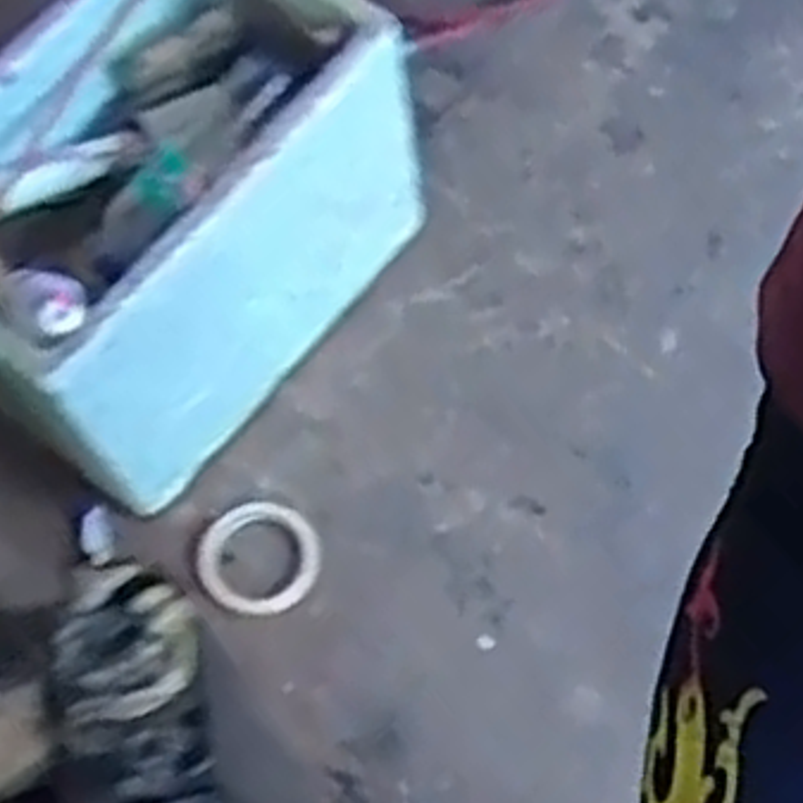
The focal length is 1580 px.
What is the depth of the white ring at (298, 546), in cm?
137.9
